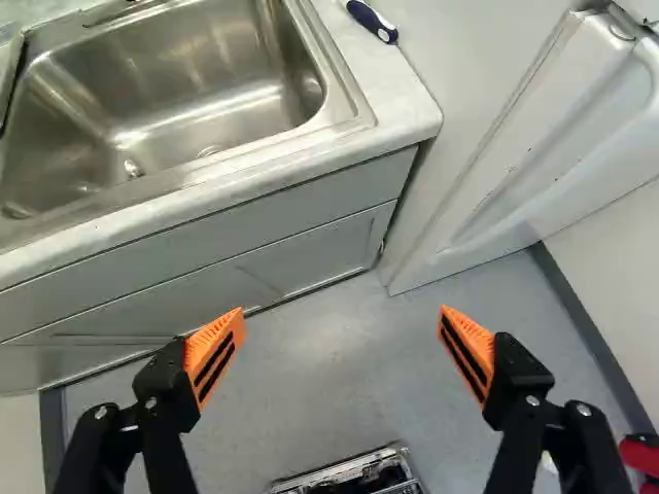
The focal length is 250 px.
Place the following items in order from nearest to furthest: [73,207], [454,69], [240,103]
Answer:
[454,69]
[73,207]
[240,103]

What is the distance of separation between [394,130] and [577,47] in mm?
205

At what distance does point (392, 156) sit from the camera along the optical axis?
40.1 cm

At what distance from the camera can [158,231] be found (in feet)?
1.143

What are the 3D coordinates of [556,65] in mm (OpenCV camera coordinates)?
(177, -156, 193)

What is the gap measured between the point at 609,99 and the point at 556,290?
1259 millimetres

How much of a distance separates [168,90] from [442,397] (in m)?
1.392

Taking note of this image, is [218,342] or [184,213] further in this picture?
[184,213]

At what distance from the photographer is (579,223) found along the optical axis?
0.933m

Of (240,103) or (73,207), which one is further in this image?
(240,103)

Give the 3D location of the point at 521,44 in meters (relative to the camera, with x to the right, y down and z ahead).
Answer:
(0.161, -0.187, 0.211)

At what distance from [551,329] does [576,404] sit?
1.353 m

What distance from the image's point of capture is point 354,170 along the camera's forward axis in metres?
0.393

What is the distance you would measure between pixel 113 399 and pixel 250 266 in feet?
3.570

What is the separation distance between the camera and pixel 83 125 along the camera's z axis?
0.508 m

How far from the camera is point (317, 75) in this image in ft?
1.312

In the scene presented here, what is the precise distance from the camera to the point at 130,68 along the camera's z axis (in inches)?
21.18

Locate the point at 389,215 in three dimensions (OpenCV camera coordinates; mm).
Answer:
(132, -106, 643)

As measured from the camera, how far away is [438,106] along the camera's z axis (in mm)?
358

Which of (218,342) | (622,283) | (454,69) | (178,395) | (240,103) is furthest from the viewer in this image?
(622,283)

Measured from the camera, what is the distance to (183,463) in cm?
8.3

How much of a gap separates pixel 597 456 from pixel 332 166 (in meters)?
0.362
